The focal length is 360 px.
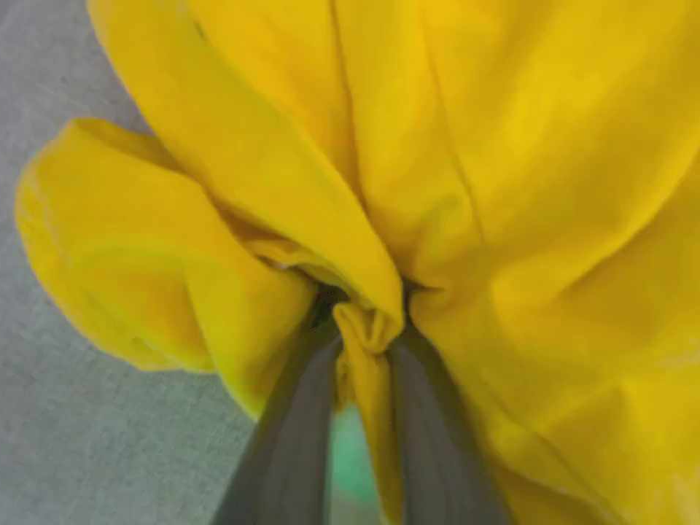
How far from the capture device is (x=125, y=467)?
0.349ft

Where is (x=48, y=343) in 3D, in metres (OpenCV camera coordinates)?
(-0.093, 0.025, 0.108)

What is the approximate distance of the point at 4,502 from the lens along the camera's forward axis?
0.108 meters

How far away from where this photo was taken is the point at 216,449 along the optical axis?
0.117 m

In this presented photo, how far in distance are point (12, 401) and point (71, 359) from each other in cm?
2.2

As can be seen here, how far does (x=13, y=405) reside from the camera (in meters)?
0.107

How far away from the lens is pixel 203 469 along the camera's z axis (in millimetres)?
116

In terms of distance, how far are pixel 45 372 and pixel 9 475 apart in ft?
0.114

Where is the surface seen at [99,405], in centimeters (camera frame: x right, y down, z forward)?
(-7.8, 4.5, 11.0)

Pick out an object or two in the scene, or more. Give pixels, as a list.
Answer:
- garment (504,182)

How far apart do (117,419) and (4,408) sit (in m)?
0.035

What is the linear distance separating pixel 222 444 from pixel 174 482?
19 mm

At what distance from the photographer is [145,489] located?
4.43 inches

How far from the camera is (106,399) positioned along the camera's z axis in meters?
0.111

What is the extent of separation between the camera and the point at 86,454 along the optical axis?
0.105m
